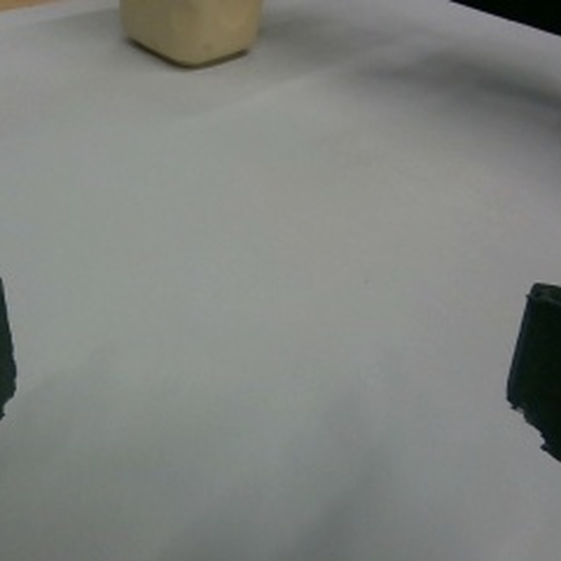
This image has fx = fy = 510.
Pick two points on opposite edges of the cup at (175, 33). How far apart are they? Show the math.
True size ≈ 9.4 cm
Edge pixels: (125, 33), (255, 33)
Size in the image = 255 - 125 = 130 px
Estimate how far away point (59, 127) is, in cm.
28.0
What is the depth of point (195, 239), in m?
0.225
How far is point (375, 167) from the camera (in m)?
0.286
